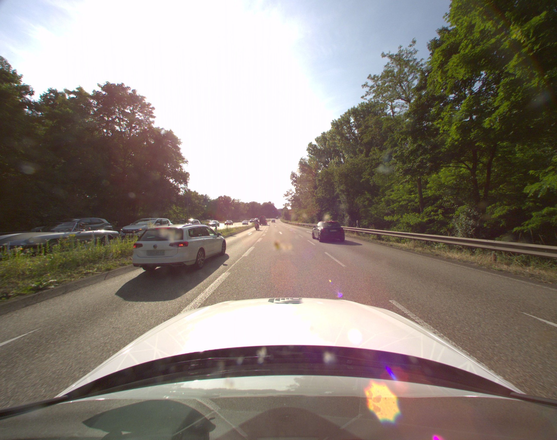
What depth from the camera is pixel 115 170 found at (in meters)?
27.3

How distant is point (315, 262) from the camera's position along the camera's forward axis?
7.43m

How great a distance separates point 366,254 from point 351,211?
57.0ft

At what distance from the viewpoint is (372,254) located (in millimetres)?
9097

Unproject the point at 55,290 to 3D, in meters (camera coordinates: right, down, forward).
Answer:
(-4.94, 1.54, 4.54)

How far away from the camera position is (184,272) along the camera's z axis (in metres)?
5.87

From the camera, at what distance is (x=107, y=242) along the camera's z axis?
314 inches

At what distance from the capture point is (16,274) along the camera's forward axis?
4867 millimetres

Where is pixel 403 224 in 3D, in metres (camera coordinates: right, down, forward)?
(9.40, 0.44, 16.14)

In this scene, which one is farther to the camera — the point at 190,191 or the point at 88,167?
the point at 190,191

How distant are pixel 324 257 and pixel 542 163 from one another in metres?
20.6

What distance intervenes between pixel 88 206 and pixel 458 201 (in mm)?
35956

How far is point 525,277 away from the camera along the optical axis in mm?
5175

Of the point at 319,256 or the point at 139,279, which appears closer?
the point at 139,279

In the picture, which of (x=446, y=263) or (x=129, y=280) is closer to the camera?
(x=129, y=280)

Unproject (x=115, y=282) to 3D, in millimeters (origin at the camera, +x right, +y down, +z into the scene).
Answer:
(-4332, 1628, 5403)

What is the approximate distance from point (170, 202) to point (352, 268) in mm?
39968

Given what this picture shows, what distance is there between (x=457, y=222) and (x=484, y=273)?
641 centimetres

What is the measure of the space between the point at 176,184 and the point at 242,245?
40.8 m

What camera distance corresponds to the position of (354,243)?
13.0 m

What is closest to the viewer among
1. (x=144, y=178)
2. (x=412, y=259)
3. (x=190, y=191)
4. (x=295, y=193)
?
(x=412, y=259)

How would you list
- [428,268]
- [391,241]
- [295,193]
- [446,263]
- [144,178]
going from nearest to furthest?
1. [428,268]
2. [446,263]
3. [391,241]
4. [144,178]
5. [295,193]

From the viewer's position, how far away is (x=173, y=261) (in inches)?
210
